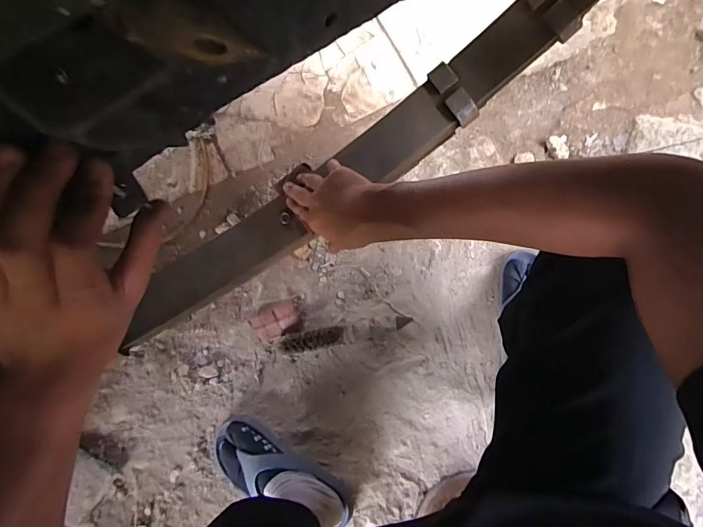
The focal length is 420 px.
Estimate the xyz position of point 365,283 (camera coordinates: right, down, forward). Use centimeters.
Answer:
(2.9, 3.5, 75.0)

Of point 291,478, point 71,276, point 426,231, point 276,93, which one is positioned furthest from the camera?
point 276,93

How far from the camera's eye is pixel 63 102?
0.162 metres

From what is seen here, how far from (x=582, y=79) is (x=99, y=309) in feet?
3.012

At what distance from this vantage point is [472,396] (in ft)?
2.382

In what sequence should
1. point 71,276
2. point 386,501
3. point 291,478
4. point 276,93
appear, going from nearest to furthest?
1. point 71,276
2. point 291,478
3. point 386,501
4. point 276,93

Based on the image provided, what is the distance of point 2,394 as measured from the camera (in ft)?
0.822

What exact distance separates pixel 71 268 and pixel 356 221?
9.12 inches

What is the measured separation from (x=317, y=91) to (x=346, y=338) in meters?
0.494

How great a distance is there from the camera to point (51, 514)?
0.260 m

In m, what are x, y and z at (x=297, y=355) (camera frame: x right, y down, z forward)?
(-0.092, 0.161, 0.742)

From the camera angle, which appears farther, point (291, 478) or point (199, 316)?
point (199, 316)

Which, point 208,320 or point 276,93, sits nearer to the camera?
point 208,320

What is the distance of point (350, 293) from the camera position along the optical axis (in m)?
0.751

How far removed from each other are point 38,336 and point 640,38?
107.9 centimetres

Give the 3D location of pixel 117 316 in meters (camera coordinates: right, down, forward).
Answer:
(-0.138, 0.031, 0.261)

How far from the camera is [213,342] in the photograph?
2.436ft

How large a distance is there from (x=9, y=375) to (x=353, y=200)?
270mm

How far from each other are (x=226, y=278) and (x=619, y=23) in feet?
3.027

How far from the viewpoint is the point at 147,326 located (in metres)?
0.515

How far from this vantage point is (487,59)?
1.549 ft

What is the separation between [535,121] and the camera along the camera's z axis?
797mm
